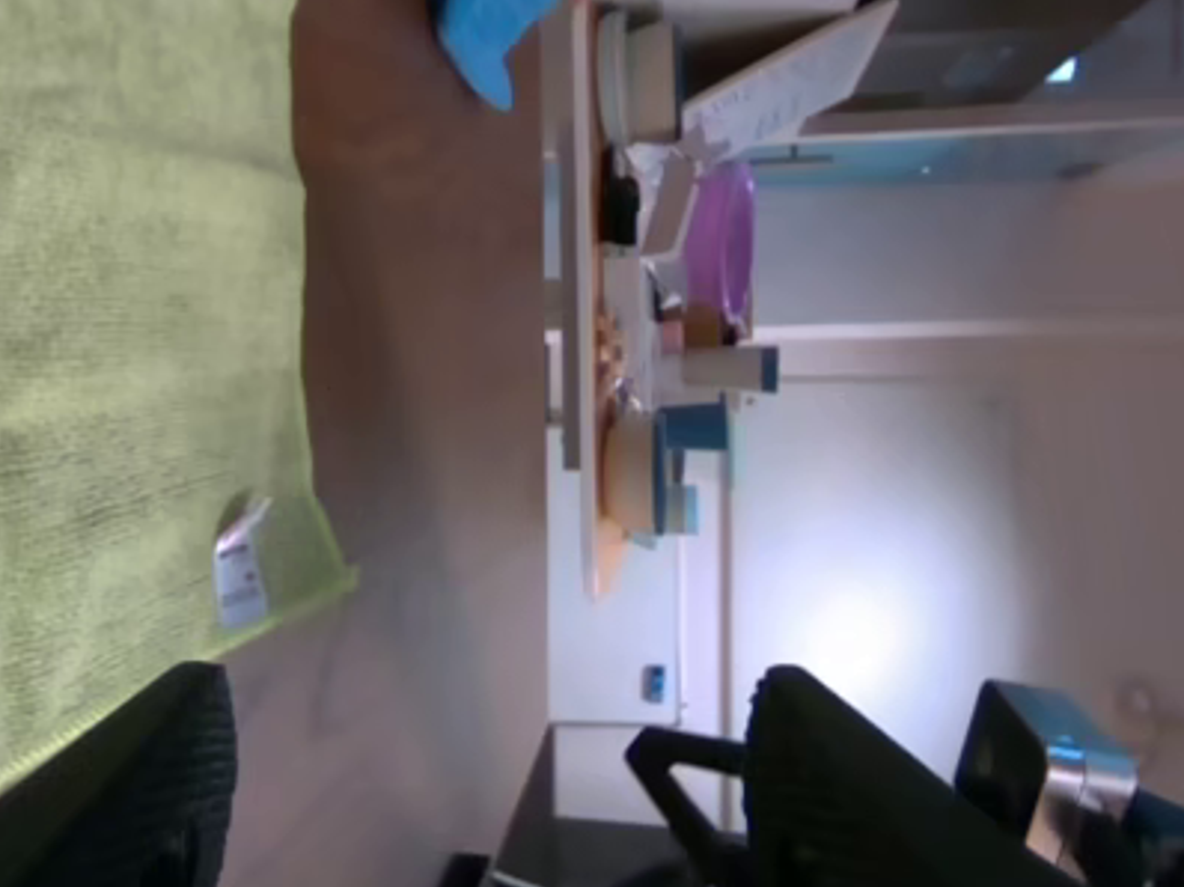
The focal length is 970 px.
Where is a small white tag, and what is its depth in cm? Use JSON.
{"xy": [239, 564], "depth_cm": 29.0}
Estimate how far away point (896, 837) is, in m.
0.062
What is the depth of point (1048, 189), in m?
2.937
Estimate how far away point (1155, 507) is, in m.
2.971
